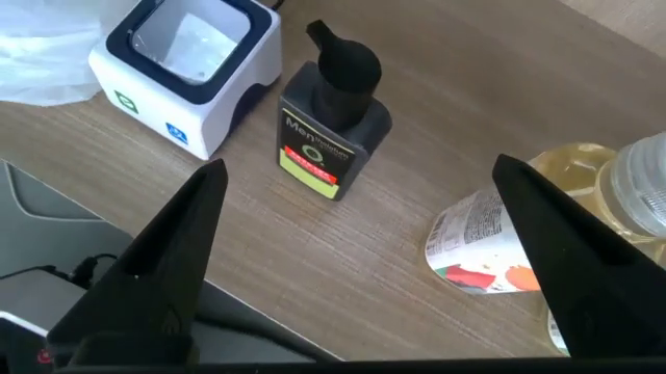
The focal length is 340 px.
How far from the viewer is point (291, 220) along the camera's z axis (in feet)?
0.90

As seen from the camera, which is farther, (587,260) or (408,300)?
(408,300)

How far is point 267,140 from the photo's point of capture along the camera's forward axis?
29.3cm

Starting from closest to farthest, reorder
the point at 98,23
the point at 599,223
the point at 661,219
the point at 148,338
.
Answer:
the point at 148,338, the point at 599,223, the point at 661,219, the point at 98,23

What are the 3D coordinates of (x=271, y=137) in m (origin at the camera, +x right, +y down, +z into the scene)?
(-0.053, -0.042, 0.295)

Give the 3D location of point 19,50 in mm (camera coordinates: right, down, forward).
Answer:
(-207, -89, 222)

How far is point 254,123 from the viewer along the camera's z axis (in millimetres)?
296

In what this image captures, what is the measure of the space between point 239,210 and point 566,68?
0.40 m

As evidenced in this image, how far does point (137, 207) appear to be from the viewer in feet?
0.84

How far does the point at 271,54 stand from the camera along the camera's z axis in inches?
10.56

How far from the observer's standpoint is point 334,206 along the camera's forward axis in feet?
0.94

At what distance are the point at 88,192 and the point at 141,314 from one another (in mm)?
239

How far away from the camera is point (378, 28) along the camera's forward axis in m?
0.36

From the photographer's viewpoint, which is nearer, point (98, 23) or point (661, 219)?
point (661, 219)

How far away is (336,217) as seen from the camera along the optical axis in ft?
0.93

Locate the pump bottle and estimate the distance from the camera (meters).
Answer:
(332, 135), 0.201 meters

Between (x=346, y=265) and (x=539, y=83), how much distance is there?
30.5cm

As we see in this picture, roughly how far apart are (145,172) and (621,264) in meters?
0.29
